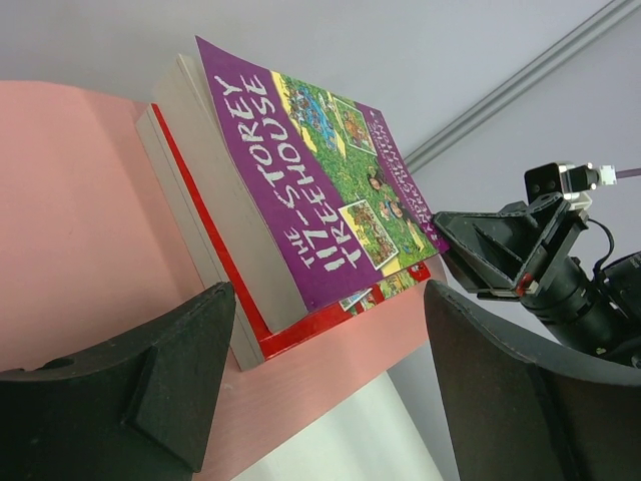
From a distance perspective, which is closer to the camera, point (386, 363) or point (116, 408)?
point (116, 408)

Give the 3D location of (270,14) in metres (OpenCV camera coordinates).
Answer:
(-0.044, -0.181, 0.311)

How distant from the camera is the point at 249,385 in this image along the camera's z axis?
0.16m

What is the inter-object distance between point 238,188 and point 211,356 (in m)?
0.07

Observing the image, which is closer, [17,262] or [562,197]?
[17,262]

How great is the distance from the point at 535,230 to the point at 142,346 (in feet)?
1.04

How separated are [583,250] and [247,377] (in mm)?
696

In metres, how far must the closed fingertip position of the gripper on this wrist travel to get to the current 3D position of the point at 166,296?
0.07

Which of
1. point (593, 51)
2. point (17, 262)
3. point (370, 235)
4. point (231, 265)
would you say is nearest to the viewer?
point (17, 262)

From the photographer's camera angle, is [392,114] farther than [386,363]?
Yes

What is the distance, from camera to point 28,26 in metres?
0.23

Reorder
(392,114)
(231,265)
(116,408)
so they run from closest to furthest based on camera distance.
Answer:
(116,408) < (231,265) < (392,114)

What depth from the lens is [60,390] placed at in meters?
0.06

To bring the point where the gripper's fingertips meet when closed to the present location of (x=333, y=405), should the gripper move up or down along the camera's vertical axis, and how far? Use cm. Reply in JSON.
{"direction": "down", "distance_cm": 6.1}

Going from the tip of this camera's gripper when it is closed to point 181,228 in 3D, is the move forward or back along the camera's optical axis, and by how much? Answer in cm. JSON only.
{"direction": "forward", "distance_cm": 2.7}

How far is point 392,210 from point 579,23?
0.62 meters

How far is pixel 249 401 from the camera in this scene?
157mm

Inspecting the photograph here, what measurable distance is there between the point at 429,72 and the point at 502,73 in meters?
0.21

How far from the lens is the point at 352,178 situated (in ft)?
0.79

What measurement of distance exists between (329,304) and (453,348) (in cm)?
6.4

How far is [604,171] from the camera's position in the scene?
0.35 m

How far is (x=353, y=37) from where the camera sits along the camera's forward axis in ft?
1.28

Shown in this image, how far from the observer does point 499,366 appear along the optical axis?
0.270 ft

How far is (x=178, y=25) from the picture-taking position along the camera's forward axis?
28.1cm

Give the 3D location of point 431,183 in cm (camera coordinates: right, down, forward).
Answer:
(21.7, -11.8, 80.3)

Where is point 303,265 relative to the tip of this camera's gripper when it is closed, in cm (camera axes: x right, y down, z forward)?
(-1.0, -0.9, 1.5)

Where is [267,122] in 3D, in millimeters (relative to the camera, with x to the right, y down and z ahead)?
(-28, -58, 192)
